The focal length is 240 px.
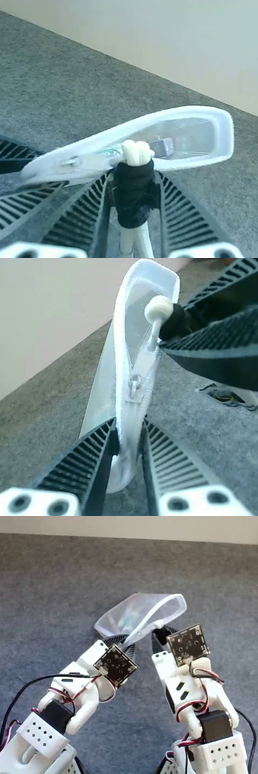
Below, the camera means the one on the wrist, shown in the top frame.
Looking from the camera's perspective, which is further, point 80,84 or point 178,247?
point 80,84

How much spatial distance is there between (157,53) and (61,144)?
0.257 meters

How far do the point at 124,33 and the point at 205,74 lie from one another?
17.3 centimetres

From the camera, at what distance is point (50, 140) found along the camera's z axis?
0.338 meters

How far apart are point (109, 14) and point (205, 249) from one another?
458mm

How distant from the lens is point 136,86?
1.502 feet

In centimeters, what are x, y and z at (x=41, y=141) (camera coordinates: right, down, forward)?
(-11.5, 1.7, 33.4)

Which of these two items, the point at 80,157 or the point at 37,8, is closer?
the point at 80,157

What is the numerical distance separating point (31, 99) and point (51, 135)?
82 millimetres

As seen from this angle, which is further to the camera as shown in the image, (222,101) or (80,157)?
(222,101)

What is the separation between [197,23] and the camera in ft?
1.319

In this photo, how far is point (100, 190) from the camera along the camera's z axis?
0.352 feet

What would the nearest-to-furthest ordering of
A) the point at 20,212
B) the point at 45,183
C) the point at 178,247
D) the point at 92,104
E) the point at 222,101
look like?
the point at 178,247
the point at 20,212
the point at 45,183
the point at 92,104
the point at 222,101

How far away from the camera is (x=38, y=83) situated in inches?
16.28

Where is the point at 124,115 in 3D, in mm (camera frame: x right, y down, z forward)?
(-6, -21, 396)

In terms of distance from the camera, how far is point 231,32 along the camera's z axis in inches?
15.41

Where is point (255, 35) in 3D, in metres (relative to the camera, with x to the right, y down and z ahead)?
(0.204, -0.152, 0.380)

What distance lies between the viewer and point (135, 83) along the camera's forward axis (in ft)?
1.520

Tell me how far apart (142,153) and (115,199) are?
0.083ft

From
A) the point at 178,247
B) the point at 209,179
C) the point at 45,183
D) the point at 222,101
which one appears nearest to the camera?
the point at 178,247

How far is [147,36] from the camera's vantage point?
1.484 ft

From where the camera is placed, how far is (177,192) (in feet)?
0.346

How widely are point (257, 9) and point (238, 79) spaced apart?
0.400 feet
